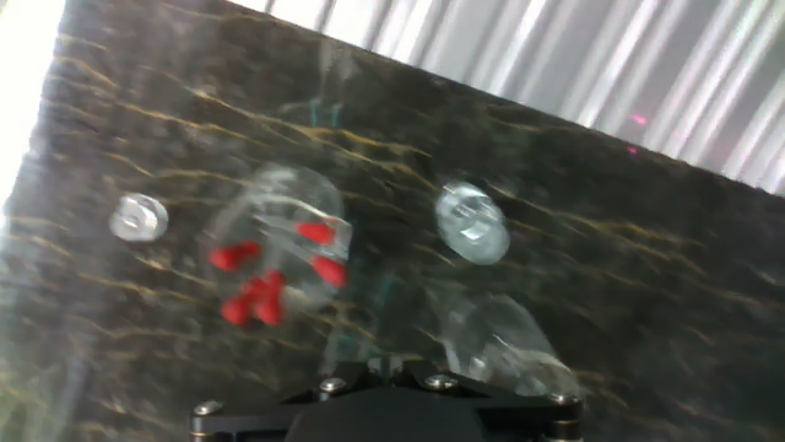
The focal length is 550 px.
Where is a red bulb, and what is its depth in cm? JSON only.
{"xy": [229, 257], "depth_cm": 47.3}
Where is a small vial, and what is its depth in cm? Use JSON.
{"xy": [470, 219], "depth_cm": 47.7}
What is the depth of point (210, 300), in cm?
48.4
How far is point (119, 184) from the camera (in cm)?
44.7
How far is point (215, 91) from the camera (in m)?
0.430
